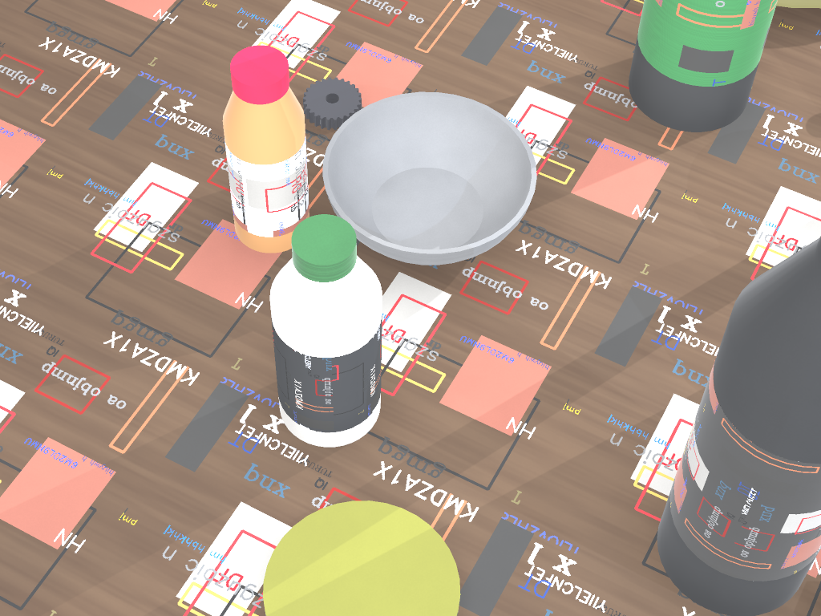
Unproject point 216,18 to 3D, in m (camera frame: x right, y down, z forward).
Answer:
(-0.126, -0.189, 0.966)

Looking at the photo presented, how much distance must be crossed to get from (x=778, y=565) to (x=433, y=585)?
16.6 centimetres

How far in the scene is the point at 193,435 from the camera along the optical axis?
30.75 inches

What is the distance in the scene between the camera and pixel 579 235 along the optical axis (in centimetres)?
86.7

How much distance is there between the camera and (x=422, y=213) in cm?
86.9

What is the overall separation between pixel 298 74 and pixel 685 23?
246mm

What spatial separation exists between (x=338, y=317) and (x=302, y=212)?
160 millimetres

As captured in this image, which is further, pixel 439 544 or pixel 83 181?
pixel 83 181

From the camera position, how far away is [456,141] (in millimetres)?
887

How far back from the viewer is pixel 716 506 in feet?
2.173

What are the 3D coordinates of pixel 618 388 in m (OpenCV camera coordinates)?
(0.113, 0.044, 0.805)

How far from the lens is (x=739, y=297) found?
1.992 feet

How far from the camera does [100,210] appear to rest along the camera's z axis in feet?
2.852

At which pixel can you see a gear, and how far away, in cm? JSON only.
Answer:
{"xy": [331, 103], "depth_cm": 92.4}

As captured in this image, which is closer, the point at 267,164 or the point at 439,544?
the point at 439,544

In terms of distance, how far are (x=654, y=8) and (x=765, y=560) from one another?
0.347 metres

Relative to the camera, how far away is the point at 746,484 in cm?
63.5

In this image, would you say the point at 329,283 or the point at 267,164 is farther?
the point at 267,164

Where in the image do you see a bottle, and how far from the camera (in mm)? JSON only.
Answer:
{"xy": [327, 335], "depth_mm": 698}
